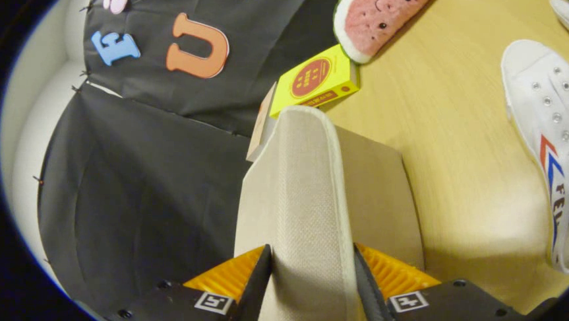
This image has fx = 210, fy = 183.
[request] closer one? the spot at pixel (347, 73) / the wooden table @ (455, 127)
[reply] the wooden table @ (455, 127)
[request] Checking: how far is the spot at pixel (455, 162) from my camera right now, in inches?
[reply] 6.9 inches
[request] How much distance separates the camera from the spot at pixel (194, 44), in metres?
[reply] 0.713 metres
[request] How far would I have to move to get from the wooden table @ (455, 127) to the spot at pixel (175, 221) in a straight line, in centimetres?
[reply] 108.7 centimetres
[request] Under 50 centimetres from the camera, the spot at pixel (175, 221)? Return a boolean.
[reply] false
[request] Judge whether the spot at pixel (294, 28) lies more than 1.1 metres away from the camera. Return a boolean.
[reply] false
